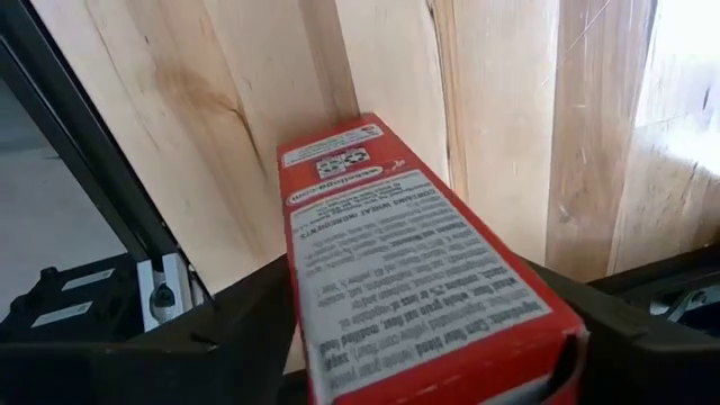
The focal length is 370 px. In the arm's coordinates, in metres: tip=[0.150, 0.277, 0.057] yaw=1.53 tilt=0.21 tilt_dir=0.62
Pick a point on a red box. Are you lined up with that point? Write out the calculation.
Red box: at (439, 325)
Spot straight below the gripper: (371, 168)
Offset right in the picture: about -0.004 m
Offset up in the picture: about 0.021 m, after correcting for the viewing angle (in raw pixels, the point is below the landing spot)
Picture right, in the arm's axes = (cos(yaw), sin(yaw)) = (cos(1.53), sin(1.53)) = (0.041, 0.999)
Picture up, in the arm's axes = (-sin(yaw), cos(yaw)) = (-0.999, 0.041)
Move = offset right * picture right + offset up * picture up = -0.004 * (0.041, 0.999) + 0.021 * (-0.999, 0.041) = (-0.021, -0.003) m
Goal = tip + move = (0.150, 0.277) + (-0.021, -0.003) = (0.129, 0.274) m
Length of the move = sqrt((-0.021)^2 + (-0.003)^2) = 0.021 m
Lined up (within 0.02 m)? 0.021 >= 0.02, so no
